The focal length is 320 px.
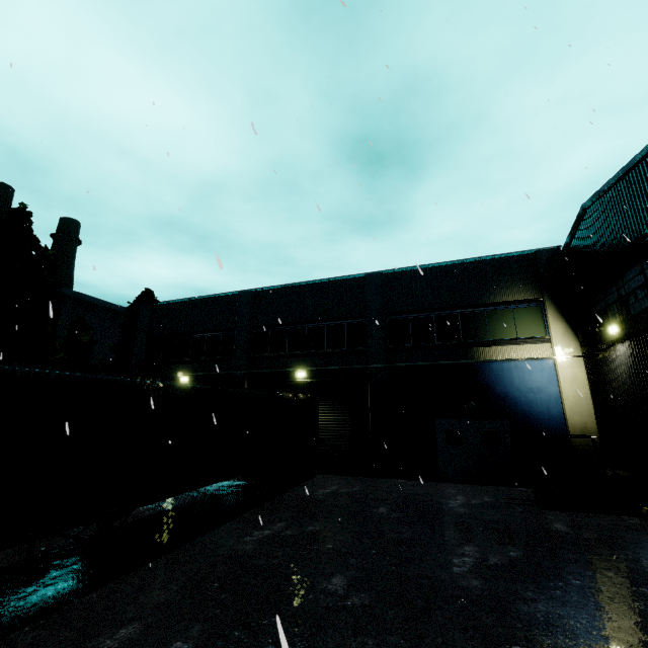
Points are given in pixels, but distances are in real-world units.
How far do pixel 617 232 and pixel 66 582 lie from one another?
16.8 metres

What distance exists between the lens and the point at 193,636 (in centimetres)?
443

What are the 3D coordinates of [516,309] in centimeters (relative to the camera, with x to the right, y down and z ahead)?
(887, -68, 1490)

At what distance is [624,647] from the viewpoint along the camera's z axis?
13.8 feet

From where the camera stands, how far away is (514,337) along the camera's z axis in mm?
14648

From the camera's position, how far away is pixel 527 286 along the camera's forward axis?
14883mm

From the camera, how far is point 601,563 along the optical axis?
6.54 meters

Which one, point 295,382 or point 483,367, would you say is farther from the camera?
point 295,382

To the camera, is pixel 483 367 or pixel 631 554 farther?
pixel 483 367

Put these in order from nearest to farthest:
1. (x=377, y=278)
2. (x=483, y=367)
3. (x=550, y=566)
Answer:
(x=550, y=566) < (x=483, y=367) < (x=377, y=278)

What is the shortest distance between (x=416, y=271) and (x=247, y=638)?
50.5 feet

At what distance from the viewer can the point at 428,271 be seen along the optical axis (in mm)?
16594

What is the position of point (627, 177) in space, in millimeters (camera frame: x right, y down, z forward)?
(9155, -4417, 9781)

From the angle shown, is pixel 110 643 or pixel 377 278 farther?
pixel 377 278

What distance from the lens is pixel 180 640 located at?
14.3 ft

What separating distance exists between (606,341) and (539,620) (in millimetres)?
10711

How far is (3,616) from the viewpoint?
191 inches

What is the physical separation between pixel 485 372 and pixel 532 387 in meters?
1.86

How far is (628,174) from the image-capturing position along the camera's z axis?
9.72 m

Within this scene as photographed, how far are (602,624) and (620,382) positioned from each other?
9.30m

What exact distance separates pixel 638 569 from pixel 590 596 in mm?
1934

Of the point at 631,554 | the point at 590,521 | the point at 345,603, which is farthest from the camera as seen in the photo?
the point at 590,521

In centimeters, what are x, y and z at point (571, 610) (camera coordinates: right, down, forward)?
(383, 442, 501)
